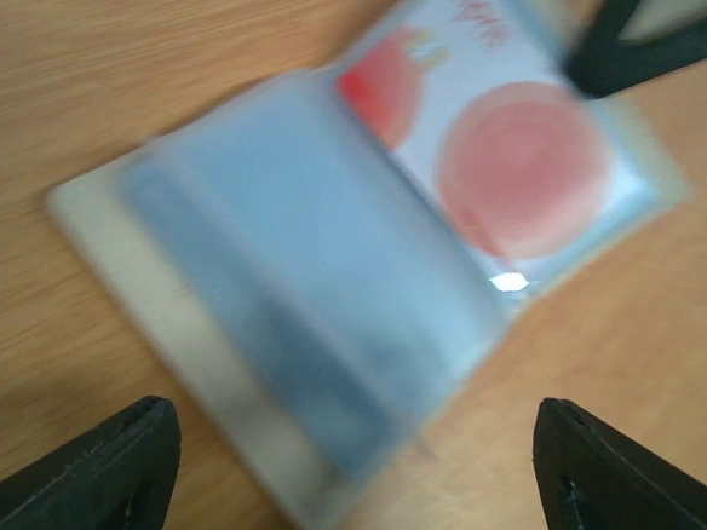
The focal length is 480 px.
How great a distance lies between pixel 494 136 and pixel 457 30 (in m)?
0.03

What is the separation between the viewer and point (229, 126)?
13.4 cm

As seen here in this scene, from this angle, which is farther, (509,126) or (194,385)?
(509,126)

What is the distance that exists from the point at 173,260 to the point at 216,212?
0.055 ft

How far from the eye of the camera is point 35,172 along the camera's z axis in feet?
0.38

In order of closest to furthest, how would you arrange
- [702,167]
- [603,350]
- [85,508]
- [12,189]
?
[85,508]
[12,189]
[603,350]
[702,167]

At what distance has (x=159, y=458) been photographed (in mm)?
93

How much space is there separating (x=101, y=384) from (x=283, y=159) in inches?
2.95

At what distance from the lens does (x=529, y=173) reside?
0.14 meters

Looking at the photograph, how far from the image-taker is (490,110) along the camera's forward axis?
143 millimetres

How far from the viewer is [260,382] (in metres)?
0.12

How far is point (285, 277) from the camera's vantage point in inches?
5.06

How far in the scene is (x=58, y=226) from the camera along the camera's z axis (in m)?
0.11

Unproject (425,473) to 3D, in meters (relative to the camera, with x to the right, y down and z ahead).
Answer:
(0.020, 0.057, 0.130)

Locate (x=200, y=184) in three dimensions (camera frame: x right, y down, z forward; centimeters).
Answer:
(-4.1, -2.2, 12.7)

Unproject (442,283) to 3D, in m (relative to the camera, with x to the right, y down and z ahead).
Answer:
(0.027, 0.006, 0.146)

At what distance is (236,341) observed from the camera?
0.396 feet

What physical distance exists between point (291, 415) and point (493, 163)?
9.4cm

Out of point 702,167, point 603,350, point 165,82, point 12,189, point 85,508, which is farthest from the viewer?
point 702,167

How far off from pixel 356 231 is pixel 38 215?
81 millimetres

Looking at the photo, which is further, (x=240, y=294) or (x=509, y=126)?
(x=509, y=126)

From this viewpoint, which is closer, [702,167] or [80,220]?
[80,220]
